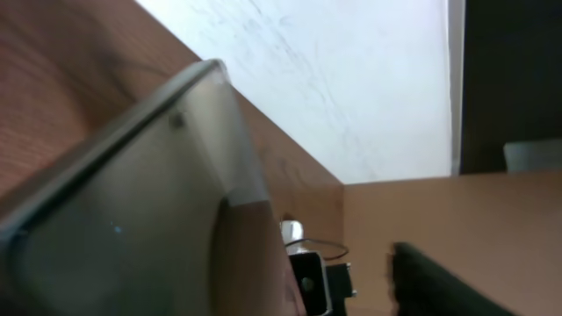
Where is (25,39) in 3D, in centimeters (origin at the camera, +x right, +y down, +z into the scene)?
(-24.1, -11.1, 26.3)

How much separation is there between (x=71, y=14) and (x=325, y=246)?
787 millimetres

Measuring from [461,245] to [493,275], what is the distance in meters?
0.10

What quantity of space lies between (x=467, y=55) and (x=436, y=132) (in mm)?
213

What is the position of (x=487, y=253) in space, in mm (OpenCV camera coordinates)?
(587, 272, 810)

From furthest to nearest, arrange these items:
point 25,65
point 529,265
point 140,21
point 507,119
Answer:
point 529,265, point 507,119, point 140,21, point 25,65

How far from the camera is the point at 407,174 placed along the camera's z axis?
944 millimetres

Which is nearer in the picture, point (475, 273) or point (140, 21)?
point (140, 21)

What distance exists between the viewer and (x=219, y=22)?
1.310 feet

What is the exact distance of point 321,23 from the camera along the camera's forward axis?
38.9 cm

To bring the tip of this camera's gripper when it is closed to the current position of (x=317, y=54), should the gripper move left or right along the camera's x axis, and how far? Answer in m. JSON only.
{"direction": "right", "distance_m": 0.055}

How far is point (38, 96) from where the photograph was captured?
268 millimetres

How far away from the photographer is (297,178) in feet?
2.45

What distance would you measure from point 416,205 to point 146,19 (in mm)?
911

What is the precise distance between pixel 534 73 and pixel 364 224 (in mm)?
640

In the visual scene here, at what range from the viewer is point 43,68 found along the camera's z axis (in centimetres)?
27.4

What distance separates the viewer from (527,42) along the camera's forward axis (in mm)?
460

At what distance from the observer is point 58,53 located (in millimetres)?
286

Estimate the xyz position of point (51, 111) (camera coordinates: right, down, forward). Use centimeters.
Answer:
(-22.7, -4.6, 27.6)

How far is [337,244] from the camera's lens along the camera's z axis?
961mm

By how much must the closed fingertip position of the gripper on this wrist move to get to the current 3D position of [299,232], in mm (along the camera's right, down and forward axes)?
(39, 136, 563)

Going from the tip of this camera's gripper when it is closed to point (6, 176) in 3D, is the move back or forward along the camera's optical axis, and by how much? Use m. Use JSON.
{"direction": "forward", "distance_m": 0.148}

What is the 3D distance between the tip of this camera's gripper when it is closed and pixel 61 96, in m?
0.31

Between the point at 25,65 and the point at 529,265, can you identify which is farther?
the point at 529,265

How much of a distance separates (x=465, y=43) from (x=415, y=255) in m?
0.50

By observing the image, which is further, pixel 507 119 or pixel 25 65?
pixel 507 119

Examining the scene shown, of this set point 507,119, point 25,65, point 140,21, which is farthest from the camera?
point 507,119
